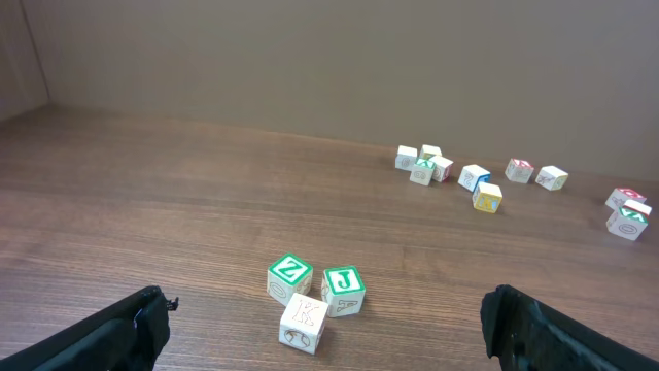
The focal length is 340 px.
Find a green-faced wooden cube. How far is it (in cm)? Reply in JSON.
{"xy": [289, 272], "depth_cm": 29.1}
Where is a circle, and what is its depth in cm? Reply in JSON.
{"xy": [296, 338], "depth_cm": 25.4}
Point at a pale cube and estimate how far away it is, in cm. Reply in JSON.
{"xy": [303, 317], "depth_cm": 25.3}
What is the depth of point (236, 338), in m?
0.262
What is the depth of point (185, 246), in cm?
34.0
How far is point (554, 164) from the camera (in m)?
0.631
